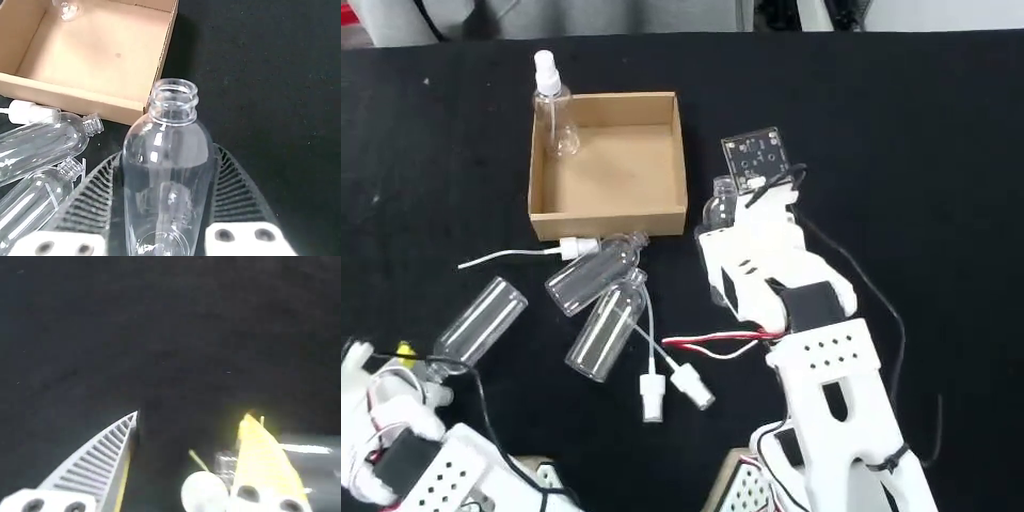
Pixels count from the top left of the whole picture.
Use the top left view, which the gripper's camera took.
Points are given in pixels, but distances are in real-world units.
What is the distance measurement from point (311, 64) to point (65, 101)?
0.839 feet

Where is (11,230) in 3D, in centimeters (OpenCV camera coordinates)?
(-12.4, 8.4, 19.2)

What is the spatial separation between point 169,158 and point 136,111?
9.0 cm

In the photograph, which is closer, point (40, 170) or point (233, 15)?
point (40, 170)

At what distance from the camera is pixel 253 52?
0.270m

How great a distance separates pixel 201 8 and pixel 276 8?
90mm

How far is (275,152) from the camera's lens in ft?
0.762

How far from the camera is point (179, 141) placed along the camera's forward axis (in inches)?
4.47

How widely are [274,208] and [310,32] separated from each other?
0.202 metres

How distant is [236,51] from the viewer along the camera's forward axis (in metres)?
0.271

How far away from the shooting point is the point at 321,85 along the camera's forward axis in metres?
0.255

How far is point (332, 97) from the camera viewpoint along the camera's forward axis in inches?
9.86

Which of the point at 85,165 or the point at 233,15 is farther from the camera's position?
the point at 233,15

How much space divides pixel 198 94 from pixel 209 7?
0.116m

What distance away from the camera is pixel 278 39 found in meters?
0.275

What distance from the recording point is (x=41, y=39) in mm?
277

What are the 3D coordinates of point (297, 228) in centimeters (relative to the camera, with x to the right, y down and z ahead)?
(11.2, 9.0, 21.0)

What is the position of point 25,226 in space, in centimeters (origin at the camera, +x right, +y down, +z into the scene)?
(-11.4, 8.1, 19.4)

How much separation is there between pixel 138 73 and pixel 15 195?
160 millimetres

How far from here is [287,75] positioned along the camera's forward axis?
26.0 centimetres

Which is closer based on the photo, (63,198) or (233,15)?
(63,198)
